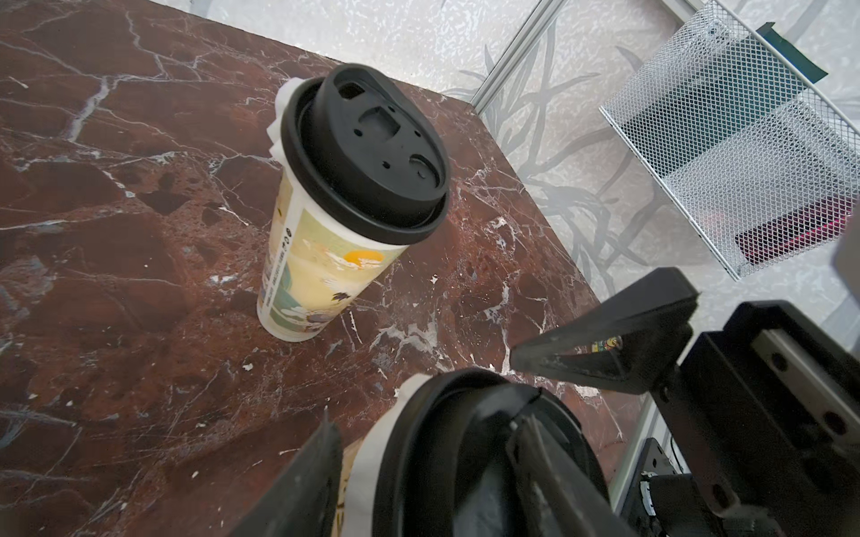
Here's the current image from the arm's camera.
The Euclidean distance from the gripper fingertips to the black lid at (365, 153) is 0.103 meters.
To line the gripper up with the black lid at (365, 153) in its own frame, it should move 0.026 meters to the left and 0.071 meters up.
